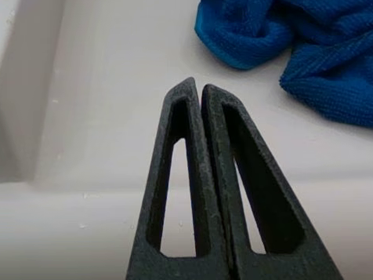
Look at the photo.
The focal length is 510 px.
true distance the towel at pixel column 361, row 6 to the surface at column 165, row 65 (centimeters) ... 10.8
the towel at pixel column 361, row 6 z-depth (centimeters) ... 25.6
the surface at column 165, row 65/the surface at column 30, row 210 closer to camera ... surface at column 30, row 210
depth reading for the surface at column 296, row 4 (centimeters) ... 26.6
the surface at column 341, row 43 camera range (centimeters) ... 25.0
the surface at column 65, row 199 depth (centimeters) ... 21.0
the surface at column 301, row 49 depth (from camera) (centimeters) ... 26.5
